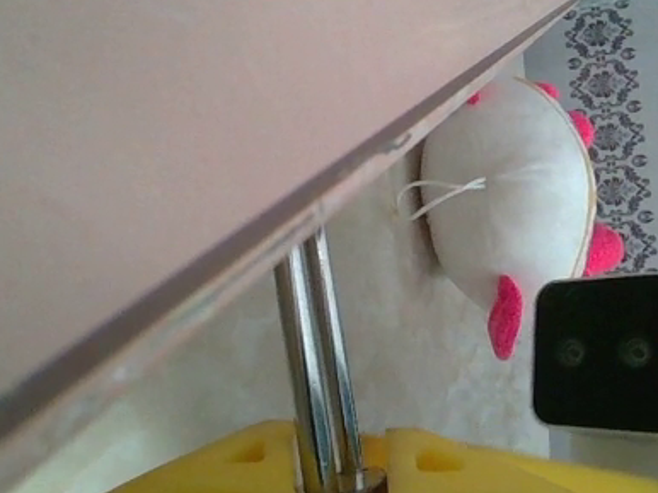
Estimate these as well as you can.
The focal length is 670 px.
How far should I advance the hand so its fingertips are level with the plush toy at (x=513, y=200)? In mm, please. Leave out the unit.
198
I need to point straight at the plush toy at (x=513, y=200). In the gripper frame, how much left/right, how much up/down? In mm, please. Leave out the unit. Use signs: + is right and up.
+71, -53
